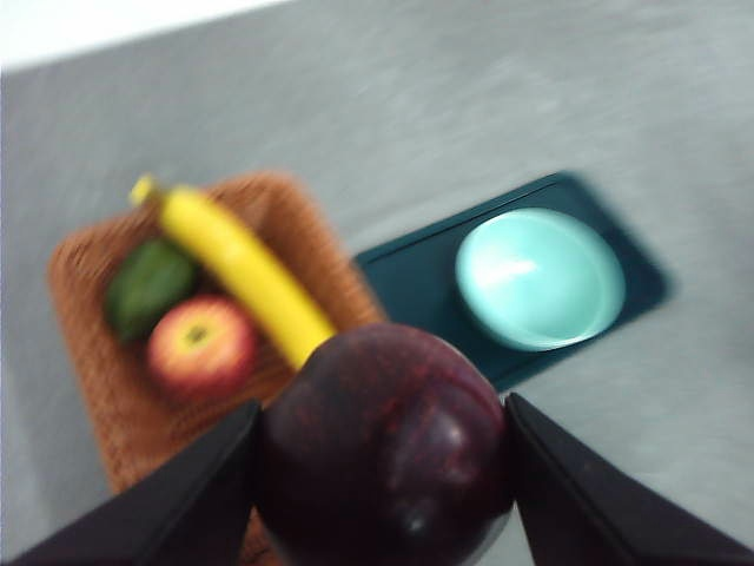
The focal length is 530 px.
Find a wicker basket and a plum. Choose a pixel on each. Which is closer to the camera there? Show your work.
Wicker basket: at (113, 412), depth: about 34.6 cm
Plum: at (384, 454), depth: about 9.8 cm
Comparison: 9.8 < 34.6
Closer: plum
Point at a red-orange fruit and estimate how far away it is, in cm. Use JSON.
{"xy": [200, 344], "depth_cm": 35.0}
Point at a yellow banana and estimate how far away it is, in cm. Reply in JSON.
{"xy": [242, 272], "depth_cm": 39.7}
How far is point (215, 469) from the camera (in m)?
0.090
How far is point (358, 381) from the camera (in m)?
0.104
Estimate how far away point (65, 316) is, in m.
0.369
